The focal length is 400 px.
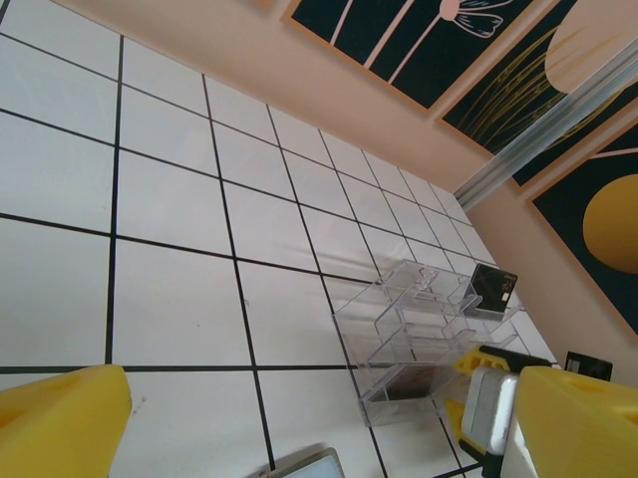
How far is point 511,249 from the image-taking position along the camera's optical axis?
82.3 cm

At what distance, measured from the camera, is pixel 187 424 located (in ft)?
0.774

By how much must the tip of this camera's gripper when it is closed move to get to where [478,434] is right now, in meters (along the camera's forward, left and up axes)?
(0.118, -0.086, -0.071)

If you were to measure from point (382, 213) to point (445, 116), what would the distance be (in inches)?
10.81

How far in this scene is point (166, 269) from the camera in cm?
29.4

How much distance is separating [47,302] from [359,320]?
26.6 centimetres

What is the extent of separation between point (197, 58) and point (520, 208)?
2.259ft

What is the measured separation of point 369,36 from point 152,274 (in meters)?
0.468

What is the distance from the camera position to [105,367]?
0.087 metres

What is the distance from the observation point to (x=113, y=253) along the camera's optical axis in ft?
0.902

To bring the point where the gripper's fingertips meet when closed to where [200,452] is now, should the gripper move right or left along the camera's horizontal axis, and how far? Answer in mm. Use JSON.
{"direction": "left", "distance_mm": 70}

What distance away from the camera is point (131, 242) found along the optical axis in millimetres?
289

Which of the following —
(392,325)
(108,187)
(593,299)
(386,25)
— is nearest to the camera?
(108,187)

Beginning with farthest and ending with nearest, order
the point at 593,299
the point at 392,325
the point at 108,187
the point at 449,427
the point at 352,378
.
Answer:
the point at 593,299
the point at 392,325
the point at 449,427
the point at 352,378
the point at 108,187

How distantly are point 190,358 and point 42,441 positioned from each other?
0.204m

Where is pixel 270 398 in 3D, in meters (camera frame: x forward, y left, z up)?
(0.281, 0.033, -0.113)

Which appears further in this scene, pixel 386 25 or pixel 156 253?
pixel 386 25

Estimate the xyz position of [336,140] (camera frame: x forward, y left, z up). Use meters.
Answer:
(0.648, -0.032, 0.165)

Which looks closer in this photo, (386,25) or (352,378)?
(352,378)

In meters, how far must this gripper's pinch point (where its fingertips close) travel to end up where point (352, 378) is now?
0.265

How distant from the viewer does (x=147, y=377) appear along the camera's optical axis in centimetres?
23.8

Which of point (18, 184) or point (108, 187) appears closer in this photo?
point (18, 184)

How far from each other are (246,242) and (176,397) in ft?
0.521

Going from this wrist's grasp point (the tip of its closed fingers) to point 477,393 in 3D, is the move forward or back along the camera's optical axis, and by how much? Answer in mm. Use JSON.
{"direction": "forward", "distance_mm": 128}

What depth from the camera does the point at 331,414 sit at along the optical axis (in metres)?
0.305

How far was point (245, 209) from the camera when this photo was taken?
39.6 centimetres

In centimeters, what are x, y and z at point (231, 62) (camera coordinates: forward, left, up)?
(53.6, 11.7, 24.5)
